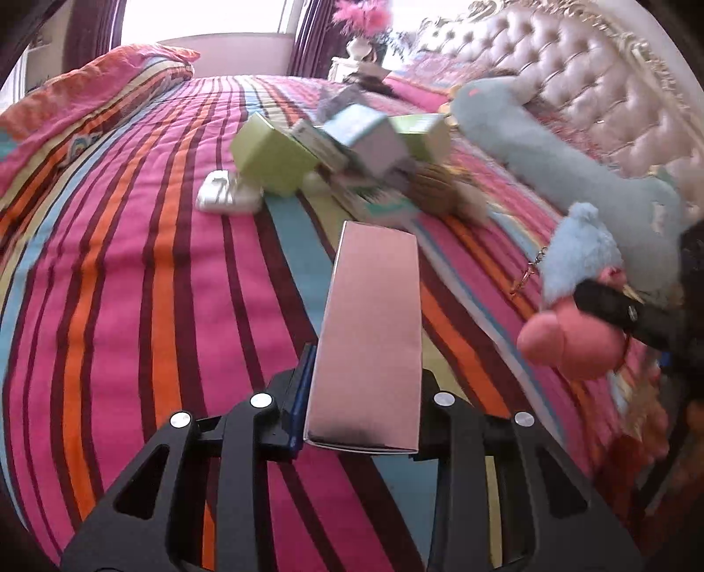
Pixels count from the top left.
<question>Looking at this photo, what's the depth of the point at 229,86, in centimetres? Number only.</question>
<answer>63.0</answer>
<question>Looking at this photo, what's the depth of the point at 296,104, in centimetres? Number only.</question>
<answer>50.5</answer>
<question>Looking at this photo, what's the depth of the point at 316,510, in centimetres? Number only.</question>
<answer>8.6</answer>
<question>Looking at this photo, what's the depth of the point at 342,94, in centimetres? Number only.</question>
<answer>25.2</answer>
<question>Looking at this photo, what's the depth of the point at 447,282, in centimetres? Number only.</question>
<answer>20.6</answer>
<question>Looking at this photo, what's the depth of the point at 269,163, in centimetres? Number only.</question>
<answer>20.0</answer>
